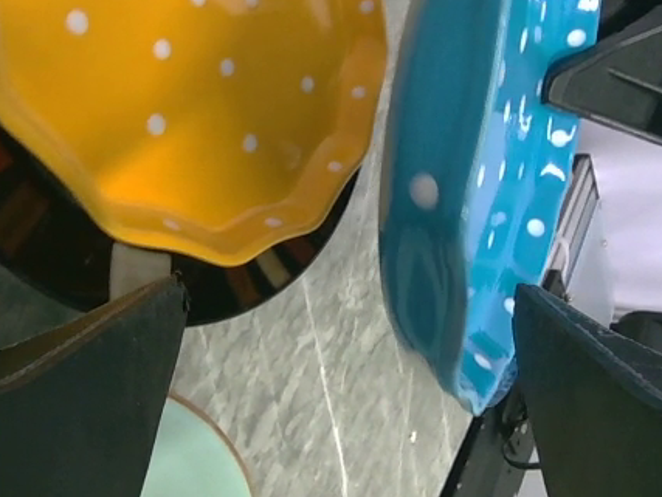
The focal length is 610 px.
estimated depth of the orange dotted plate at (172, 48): 8.7 inches.
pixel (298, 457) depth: 13.7 inches.
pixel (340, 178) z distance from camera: 11.1 inches.
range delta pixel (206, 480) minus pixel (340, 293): -6.1 inches.
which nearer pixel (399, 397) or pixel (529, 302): Pixel (529, 302).
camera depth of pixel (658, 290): 34.2 inches.
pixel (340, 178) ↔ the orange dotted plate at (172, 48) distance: 3.8 inches.
